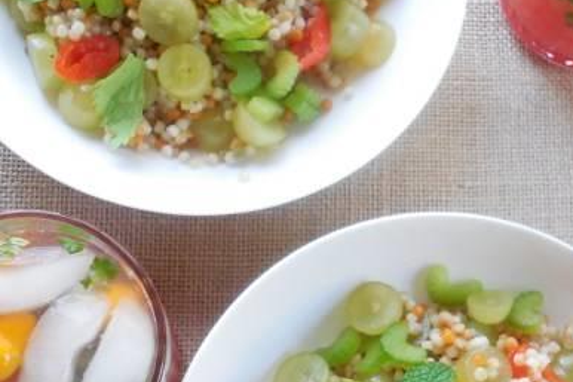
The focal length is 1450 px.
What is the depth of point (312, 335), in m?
0.55
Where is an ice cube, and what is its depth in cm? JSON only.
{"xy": [115, 375], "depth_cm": 51.1}
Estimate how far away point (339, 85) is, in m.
0.56
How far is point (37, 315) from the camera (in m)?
0.51
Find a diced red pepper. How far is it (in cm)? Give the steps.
Position in the image: (86, 58)
Edge pixels: (55, 67), (119, 49)
Size in pixels = √((119 - 55)² + (67 - 49)²) = 66 px
Actual size ≈ 2.4 cm
Distance from the camera = focal length · actual size / size in pixels = 1450 · 2.4 / 66 = 52.7 cm
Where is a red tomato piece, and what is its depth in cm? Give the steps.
Position in the image: (315, 40)
Edge pixels: (305, 70), (325, 6)
Size in pixels = √((325 - 305)² + (70 - 6)²) = 67 px
Actual size ≈ 2.5 cm
Distance from the camera = focal length · actual size / size in pixels = 1450 · 2.5 / 67 = 54.1 cm
